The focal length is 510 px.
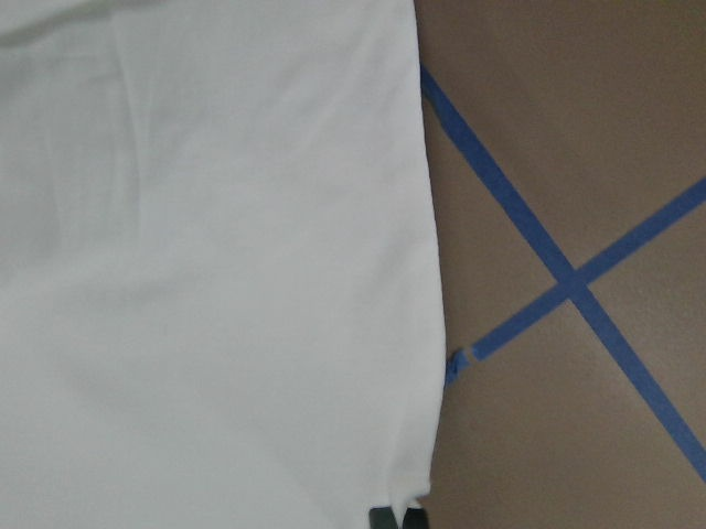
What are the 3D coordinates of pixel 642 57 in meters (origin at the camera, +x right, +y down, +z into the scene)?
(0.126, -0.090, 0.223)

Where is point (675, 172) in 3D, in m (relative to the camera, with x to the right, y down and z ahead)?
(0.147, -0.042, 0.233)

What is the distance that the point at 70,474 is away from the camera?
0.257 meters

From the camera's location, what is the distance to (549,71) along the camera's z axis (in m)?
0.224

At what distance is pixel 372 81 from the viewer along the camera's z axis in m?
0.224

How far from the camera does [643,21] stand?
0.721 ft

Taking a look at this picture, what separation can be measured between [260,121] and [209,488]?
180 millimetres

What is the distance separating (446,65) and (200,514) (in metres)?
0.246

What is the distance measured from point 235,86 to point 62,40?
7.7 cm

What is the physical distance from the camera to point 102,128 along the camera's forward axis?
0.226 meters

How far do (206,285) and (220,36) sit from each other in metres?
0.111

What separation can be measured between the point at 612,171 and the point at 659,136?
0.025 meters

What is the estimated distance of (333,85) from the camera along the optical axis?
0.735 ft

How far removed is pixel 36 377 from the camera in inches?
9.70

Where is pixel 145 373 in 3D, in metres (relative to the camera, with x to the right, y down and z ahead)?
(-0.101, 0.053, 0.247)

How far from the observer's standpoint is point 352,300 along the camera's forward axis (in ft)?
0.784

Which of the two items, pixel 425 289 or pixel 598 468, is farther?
pixel 598 468

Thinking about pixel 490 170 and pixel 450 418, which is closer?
pixel 490 170

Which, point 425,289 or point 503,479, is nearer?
point 425,289

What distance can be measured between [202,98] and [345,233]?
0.087 meters

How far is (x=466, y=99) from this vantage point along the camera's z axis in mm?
227
